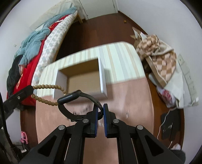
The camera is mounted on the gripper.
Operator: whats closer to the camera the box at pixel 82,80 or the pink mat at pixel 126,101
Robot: Should be the pink mat.
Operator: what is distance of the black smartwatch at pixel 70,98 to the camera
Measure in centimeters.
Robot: Estimated at 10.8 cm.
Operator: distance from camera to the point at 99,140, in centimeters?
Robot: I'd estimate 21.4 cm.
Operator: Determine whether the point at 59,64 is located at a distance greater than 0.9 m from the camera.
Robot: No
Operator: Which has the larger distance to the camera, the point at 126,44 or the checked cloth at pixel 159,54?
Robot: That would be the checked cloth at pixel 159,54.
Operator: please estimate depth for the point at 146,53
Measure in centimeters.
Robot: I'd estimate 49.8 cm.
